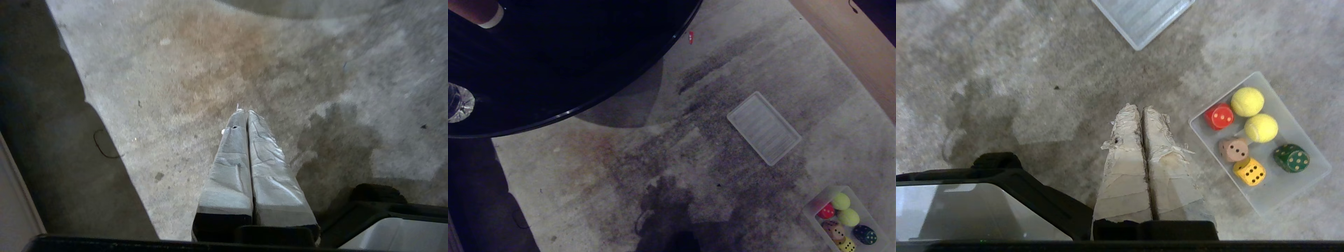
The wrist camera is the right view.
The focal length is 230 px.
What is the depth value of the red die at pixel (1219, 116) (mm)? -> 485 millimetres
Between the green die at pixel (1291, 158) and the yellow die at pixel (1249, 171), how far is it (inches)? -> 3.6 inches
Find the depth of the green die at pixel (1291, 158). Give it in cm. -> 48.4 centimetres
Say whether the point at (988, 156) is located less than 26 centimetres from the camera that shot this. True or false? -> false
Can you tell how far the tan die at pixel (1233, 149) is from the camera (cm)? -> 49.1 centimetres
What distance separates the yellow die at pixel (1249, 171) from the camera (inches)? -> 19.5 inches
